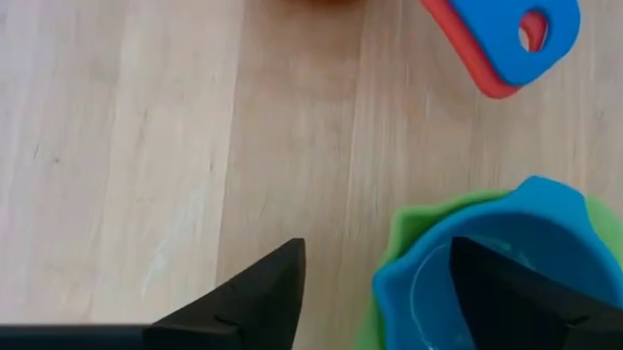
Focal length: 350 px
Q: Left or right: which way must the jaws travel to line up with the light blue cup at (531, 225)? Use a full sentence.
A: Relative to the end effector, the light blue cup at (531, 225) falls on the right.
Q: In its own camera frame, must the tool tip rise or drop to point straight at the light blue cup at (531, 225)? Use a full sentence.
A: To aim directly at the light blue cup at (531, 225), the end effector must shift, in its own camera frame, up.
